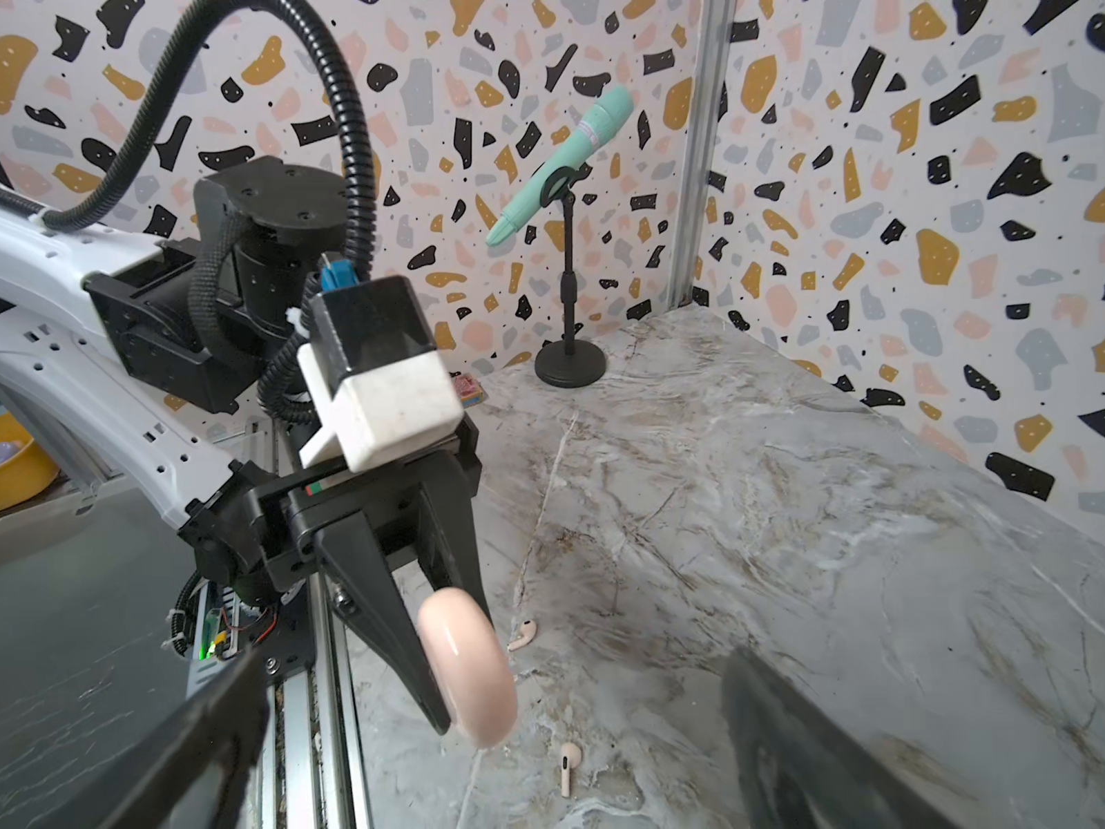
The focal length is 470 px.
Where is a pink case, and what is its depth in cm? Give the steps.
Location: (466, 667)
Opposite edges: (436, 680), (505, 653)
Apparent size = sqrt((505 - 436)^2 + (680 - 653)^2) = 74 px
Actual size ≈ 2.4 cm
Distance from the camera = focal length * actual size / apparent size = 470 * 2.4 / 74 = 15.2 cm
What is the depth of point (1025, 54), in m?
0.420
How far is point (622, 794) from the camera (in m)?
0.346
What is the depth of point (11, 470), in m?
0.622
